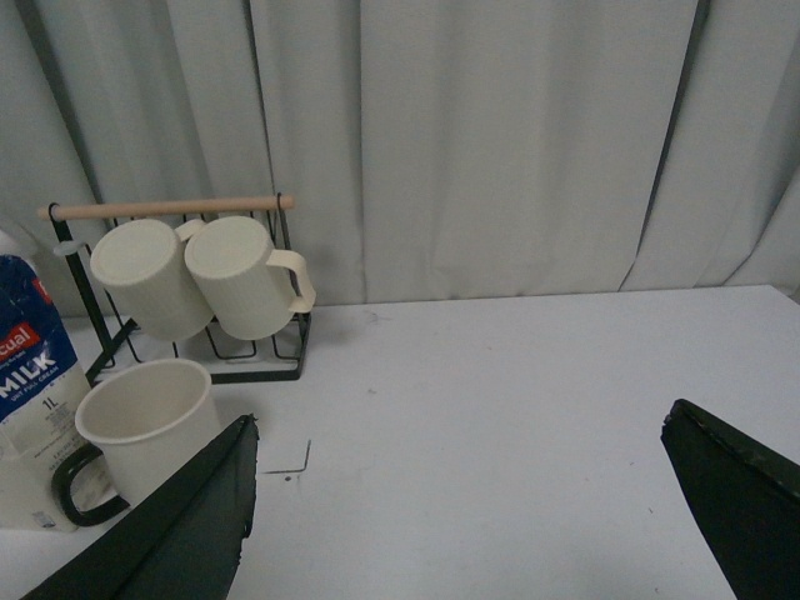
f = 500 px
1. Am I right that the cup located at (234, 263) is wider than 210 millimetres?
No.
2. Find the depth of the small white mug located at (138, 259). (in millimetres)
428 millimetres.
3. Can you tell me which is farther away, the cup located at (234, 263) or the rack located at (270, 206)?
The rack.
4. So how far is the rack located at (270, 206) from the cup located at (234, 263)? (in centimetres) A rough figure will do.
9 centimetres.
